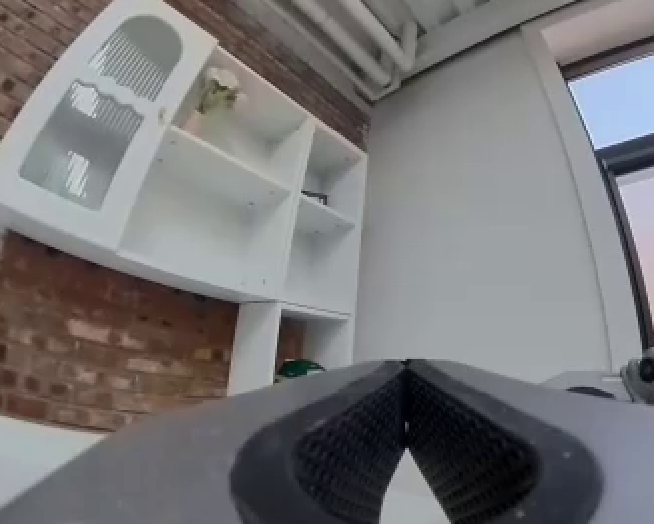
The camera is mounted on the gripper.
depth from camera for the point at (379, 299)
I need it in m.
about 1.40 m
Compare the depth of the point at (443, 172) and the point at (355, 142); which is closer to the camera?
the point at (443, 172)
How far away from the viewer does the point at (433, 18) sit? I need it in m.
about 1.41 m
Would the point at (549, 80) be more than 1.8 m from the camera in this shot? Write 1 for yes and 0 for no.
0
